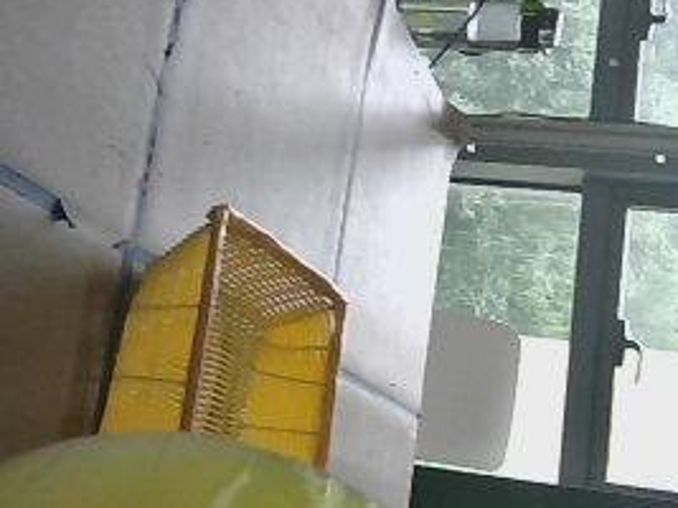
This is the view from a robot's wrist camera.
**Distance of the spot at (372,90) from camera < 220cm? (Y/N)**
Y.

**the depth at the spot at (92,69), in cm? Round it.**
About 71cm from the camera.

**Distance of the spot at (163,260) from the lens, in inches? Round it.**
Depth: 29in.

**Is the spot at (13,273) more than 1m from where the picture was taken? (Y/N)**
N.

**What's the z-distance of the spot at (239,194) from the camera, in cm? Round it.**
Around 93cm.

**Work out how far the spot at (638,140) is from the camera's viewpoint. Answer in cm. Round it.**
The camera is 148cm from the spot at (638,140).

